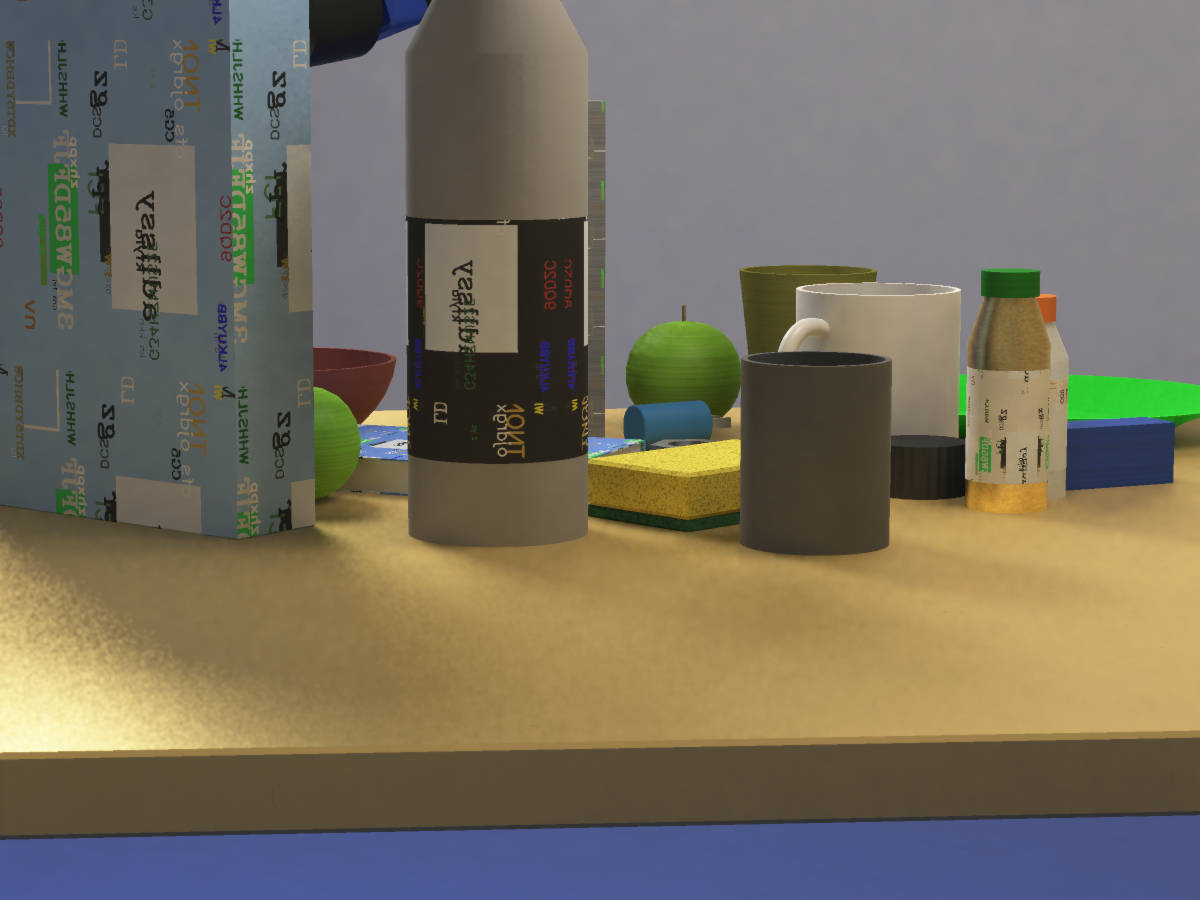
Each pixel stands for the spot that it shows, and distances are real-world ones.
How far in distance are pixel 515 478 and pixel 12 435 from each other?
0.287 metres

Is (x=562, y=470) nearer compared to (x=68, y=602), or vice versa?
(x=68, y=602)

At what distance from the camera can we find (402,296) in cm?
437.7

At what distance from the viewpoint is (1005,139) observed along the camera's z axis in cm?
401.9

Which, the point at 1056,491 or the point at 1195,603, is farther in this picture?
the point at 1056,491

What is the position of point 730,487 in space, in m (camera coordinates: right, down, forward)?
(0.065, 0.019, 1.405)

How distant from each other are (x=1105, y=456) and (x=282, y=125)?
0.486 m

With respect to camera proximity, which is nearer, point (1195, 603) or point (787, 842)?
point (1195, 603)

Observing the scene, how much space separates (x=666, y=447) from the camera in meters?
1.545

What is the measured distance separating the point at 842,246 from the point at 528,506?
2.822 meters

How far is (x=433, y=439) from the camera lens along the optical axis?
4.428 feet

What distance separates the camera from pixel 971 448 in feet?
4.781

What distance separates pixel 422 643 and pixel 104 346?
1.175 ft

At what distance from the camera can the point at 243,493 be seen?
4.475 ft

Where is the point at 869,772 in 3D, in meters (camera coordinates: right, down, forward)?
(0.092, 0.110, 0.968)

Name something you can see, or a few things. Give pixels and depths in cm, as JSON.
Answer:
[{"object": "plug", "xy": [671, 421], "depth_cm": 167.8}, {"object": "block", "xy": [1119, 453], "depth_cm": 153.7}]

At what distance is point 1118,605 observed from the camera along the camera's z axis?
120.3 centimetres

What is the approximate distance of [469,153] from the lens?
1322mm
